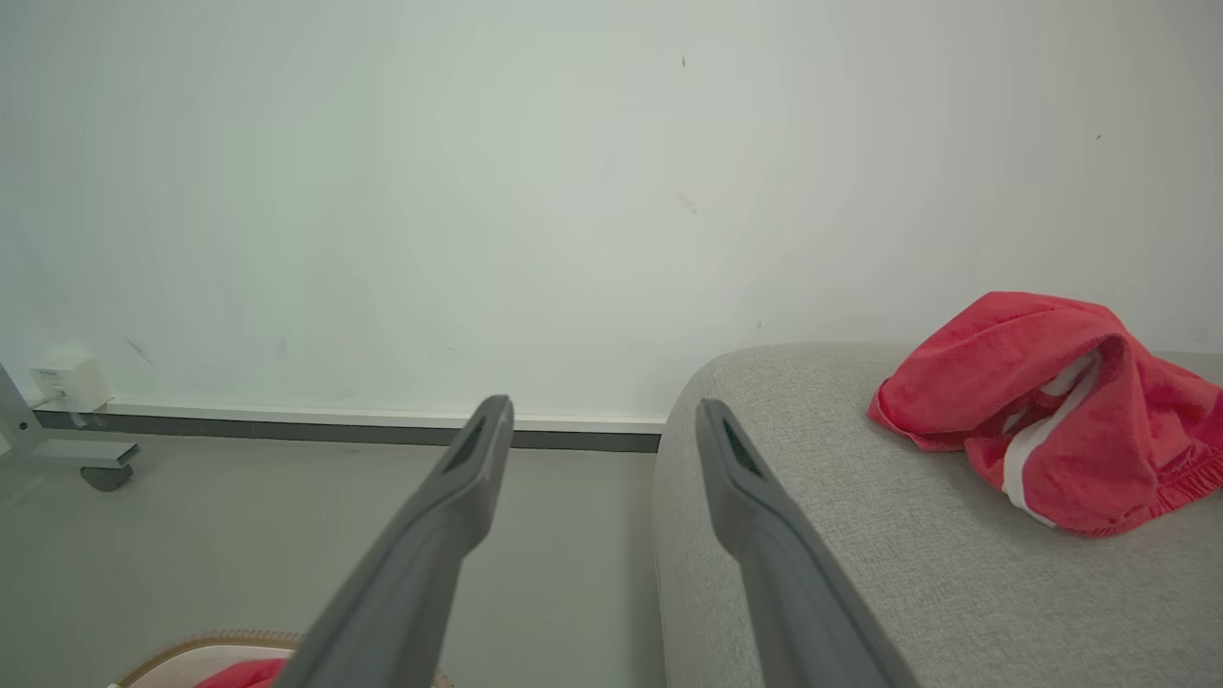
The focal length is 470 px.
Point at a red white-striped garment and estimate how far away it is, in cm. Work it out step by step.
Position in the image: (1041, 402)
Edges: (1011, 500), (1120, 321)
Apparent size = sqrt((1120 - 1011)**2 + (500 - 321)**2) = 210 px
Real size ~ 9.7 cm
Depth = focal length * real size / apparent size = 470 * 9.7 / 210 = 21.7 cm
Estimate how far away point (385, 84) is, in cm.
56.6
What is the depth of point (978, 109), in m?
0.558
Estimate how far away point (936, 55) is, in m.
0.531
